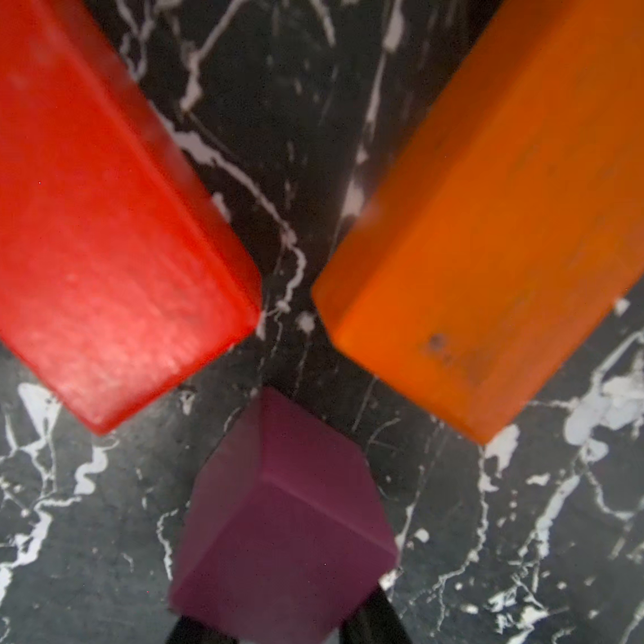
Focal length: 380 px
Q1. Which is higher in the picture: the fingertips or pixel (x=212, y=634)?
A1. The fingertips are higher in the picture.

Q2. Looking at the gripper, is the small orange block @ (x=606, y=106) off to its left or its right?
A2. It's right for the small orange block @ (x=606, y=106).

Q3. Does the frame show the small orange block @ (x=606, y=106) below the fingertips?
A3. No.

